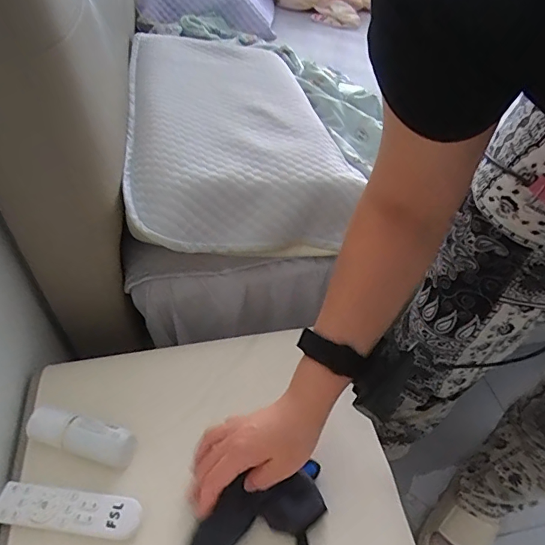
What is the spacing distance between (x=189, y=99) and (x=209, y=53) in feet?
0.78

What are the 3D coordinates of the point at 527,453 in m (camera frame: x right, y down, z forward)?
(0.446, 0.317, 0.797)

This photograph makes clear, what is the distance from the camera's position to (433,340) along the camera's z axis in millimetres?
636

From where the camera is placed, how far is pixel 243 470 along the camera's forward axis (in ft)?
1.40

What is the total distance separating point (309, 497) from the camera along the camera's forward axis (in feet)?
1.53

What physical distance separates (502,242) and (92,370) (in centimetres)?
53.8

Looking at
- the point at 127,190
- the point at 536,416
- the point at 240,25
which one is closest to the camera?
the point at 127,190

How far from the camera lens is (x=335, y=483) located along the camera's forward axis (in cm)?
48.7

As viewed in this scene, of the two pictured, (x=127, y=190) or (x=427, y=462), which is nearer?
(x=127, y=190)

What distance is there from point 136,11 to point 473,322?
1079mm

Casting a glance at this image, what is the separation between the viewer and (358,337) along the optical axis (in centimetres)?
42.4

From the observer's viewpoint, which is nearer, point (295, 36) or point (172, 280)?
point (172, 280)

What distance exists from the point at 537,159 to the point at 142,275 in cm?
53.7

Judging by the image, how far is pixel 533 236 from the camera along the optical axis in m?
0.51

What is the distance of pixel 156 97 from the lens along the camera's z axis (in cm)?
77.6

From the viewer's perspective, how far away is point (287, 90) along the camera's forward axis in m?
0.87

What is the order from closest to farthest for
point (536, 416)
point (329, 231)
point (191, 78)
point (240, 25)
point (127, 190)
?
1. point (127, 190)
2. point (329, 231)
3. point (536, 416)
4. point (191, 78)
5. point (240, 25)

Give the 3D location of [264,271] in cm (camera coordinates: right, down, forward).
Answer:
(-1.2, -0.1, 69.1)

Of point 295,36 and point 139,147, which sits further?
point 295,36

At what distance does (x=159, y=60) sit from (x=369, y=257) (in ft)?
2.36

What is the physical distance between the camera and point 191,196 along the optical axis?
2.034 feet

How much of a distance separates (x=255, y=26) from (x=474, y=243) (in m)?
0.99

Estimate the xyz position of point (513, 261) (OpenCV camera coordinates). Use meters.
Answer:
(0.285, -0.012, 0.539)
